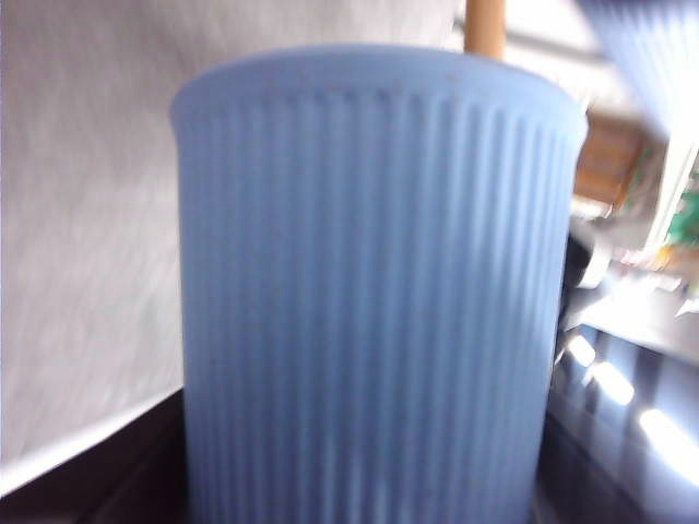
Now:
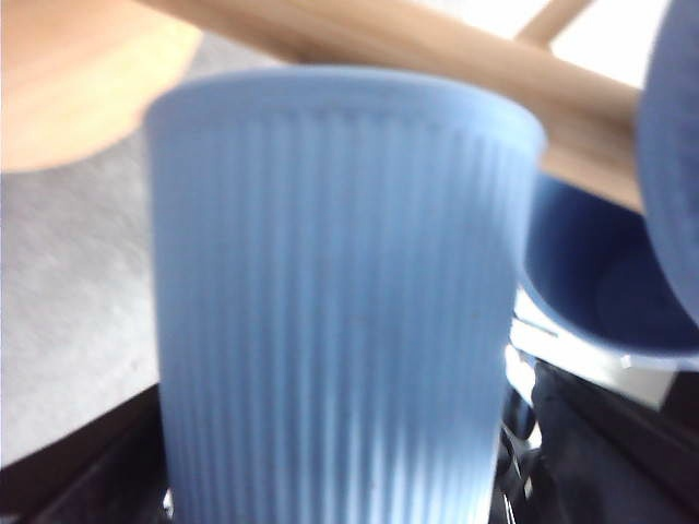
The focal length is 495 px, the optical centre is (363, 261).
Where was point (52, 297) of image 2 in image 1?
[120, 122]
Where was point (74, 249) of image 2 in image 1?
[136, 76]
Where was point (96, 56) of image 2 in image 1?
out of view
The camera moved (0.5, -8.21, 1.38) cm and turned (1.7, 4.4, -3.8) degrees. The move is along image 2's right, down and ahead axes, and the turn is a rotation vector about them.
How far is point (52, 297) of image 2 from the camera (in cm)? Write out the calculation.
Match in image 1: (120, 122)
Lens distortion: small
Without the rotation = (120, 122) rotated by (-1.7, -4.4, 3.8) degrees = (83, 115)
Shift in y = 115 - 297 = -182 px
Pixels from centre = 115 - 261 = -146 px
Depth = (focal length · move down - pixels from centre · move ahead) / shift = (495 · (-8.21) - (-146) · 1.38) / (-182) = (-4063.95 - (-201.48)) / (-182) = -3862.47 / (-182) = 21.2 cm
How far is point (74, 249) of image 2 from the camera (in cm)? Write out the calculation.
Match in image 1: (136, 76)
Lens distortion: small
Without the rotation = (136, 76) rotated by (-1.7, -4.4, 3.8) degrees = (104, 70)
Shift in y = 70 - 249 = -179 px
Pixels from centre = 70 - 261 = -191 px
Depth = (focal length · move down - pixels from centre · move ahead) / shift = (495 · (-8.21) - (-191) · 1.38) / (-179) = (-4063.95 - (-263.58)) / (-179) = -3800.37 / (-179) = 21.2 cm
